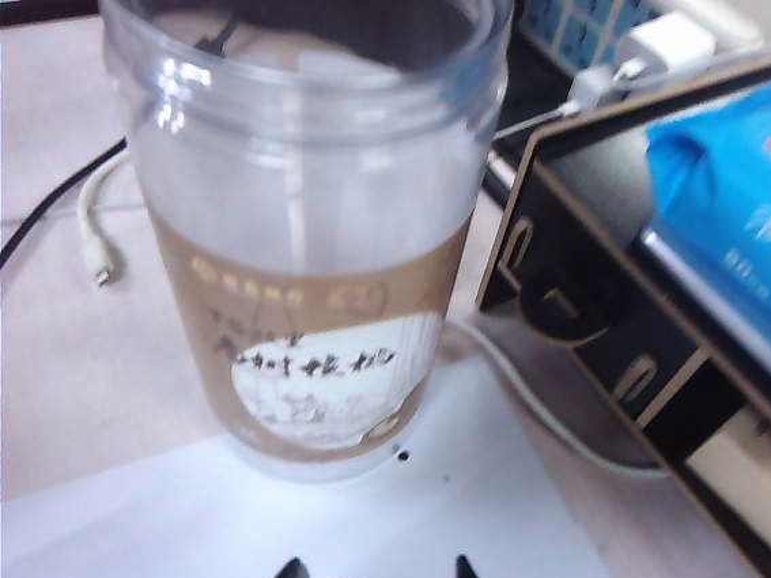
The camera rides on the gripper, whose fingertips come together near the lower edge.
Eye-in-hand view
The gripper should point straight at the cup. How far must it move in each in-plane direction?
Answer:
left by 20 mm, up by 48 mm
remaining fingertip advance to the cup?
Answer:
approx. 66 mm
